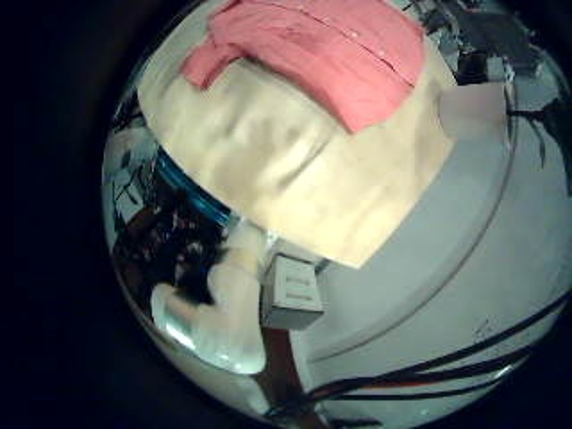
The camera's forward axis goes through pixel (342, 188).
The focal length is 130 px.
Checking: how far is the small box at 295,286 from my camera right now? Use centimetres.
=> 88.7 cm.
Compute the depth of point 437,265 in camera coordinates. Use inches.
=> 22.0 in.
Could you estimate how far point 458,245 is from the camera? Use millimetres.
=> 526 mm.
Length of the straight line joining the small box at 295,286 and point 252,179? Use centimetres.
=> 105.2 cm.
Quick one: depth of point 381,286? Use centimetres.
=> 71.6 cm.
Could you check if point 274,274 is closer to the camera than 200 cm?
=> Yes.
